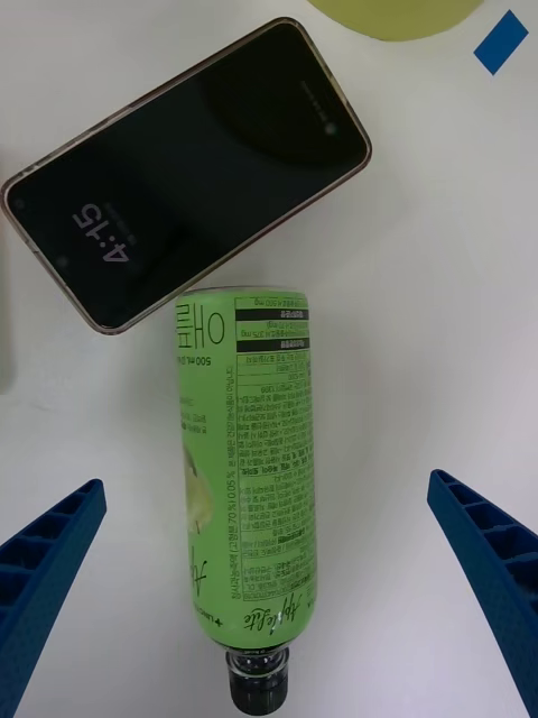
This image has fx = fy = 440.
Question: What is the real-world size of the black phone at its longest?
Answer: 6.3 inches

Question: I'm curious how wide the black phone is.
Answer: 3.1 inches

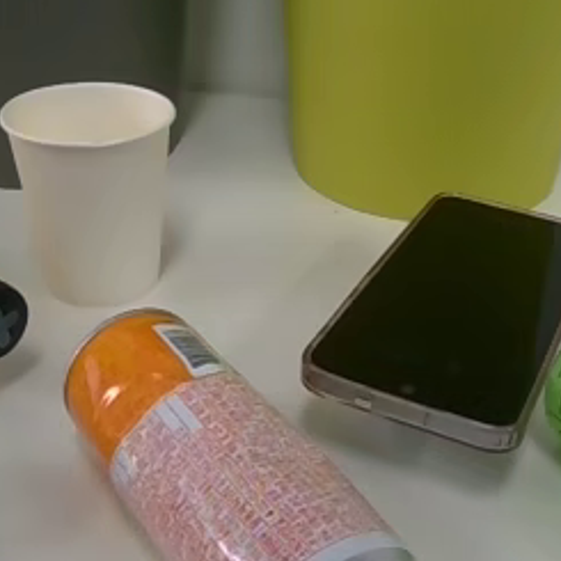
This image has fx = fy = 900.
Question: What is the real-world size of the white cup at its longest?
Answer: 3.9 inches

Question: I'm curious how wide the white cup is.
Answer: 2.3 inches

